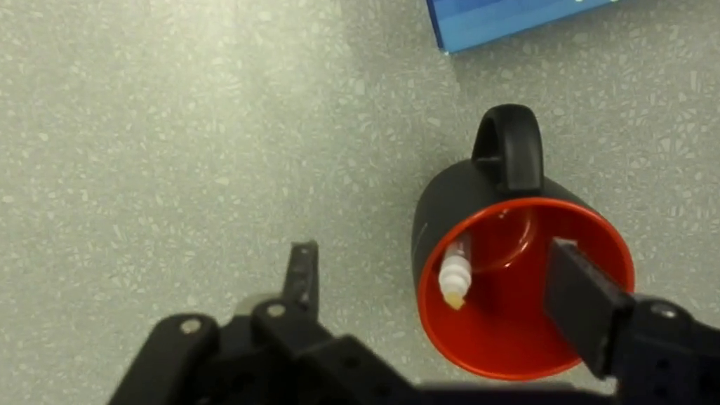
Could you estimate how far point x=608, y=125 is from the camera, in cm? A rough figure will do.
Around 28 cm.
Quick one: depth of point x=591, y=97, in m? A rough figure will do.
It's roughly 0.27 m from the lens.
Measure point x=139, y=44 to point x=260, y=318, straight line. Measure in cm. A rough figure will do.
I'd say 20 cm.
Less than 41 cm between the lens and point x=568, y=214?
yes
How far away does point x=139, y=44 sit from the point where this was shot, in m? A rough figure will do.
The depth is 0.26 m.
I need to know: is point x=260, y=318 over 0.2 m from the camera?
no
